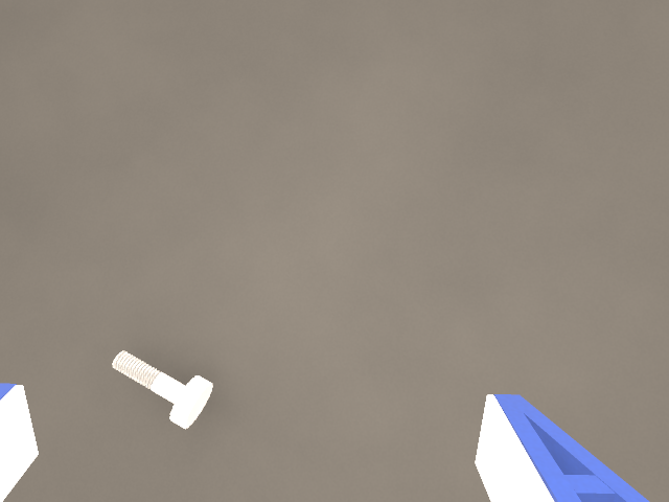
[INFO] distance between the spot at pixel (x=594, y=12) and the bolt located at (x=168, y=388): 17.7 cm
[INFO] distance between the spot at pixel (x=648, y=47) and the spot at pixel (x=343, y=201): 10.7 cm
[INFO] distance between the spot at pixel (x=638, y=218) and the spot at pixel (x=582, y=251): 1.9 cm
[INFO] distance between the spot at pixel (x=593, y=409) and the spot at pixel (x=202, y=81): 15.9 cm
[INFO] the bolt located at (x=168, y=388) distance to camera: 13.2 cm
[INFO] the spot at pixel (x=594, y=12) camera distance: 15.2 cm
